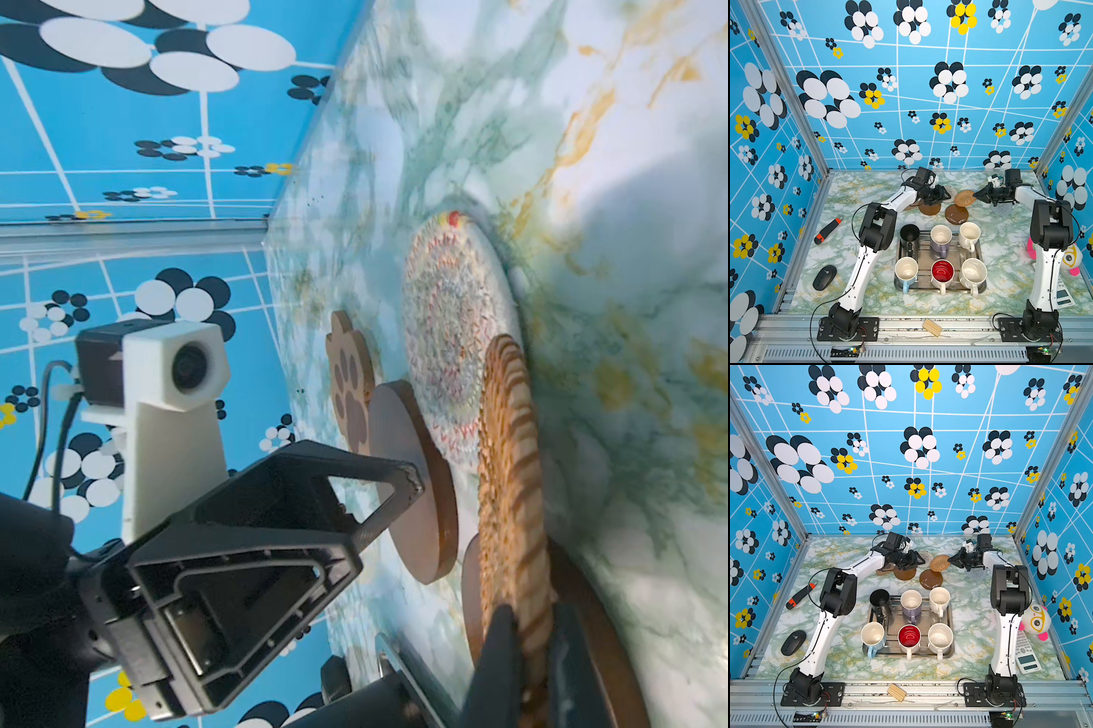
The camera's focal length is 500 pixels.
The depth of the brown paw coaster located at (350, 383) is 393 millimeters.
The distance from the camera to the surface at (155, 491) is 260 millimeters.
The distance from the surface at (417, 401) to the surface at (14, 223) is 711 millimeters.
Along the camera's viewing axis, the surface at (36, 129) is 524 millimeters out.
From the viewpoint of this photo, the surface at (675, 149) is 95 millimeters away.
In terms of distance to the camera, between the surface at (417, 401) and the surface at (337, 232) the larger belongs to the surface at (337, 232).
